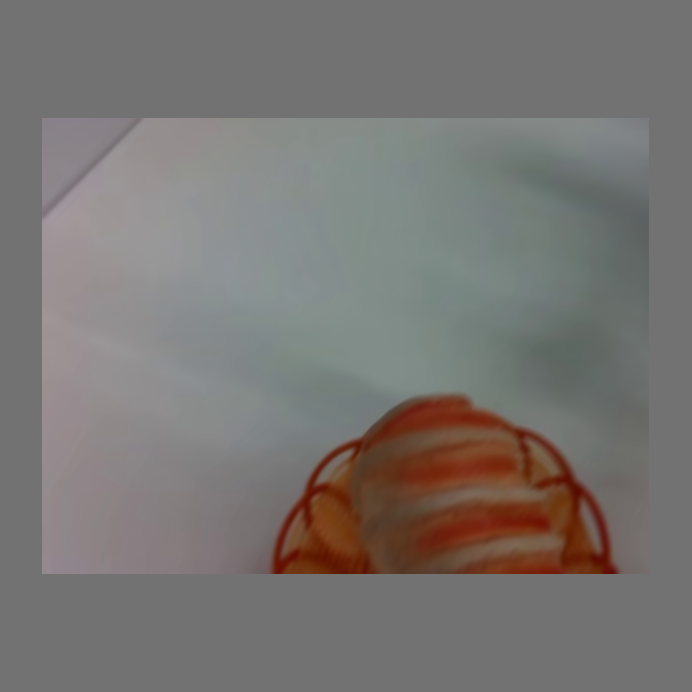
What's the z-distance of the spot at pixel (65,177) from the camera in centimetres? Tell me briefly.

Estimated at 42.3 centimeters.

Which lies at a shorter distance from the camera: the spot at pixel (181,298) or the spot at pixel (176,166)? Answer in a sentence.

The closer one is the spot at pixel (181,298).

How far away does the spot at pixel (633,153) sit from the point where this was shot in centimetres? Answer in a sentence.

It's about 51.6 centimeters away.

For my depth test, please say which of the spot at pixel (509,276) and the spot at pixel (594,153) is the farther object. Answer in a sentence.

The spot at pixel (594,153) is further away.

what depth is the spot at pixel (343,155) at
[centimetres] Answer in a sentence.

It's 48.5 centimeters away.

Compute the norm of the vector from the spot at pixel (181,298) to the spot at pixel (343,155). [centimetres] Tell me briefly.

About 18.2 centimeters.

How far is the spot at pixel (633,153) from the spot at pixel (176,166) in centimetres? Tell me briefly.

roughly 36.2 centimeters

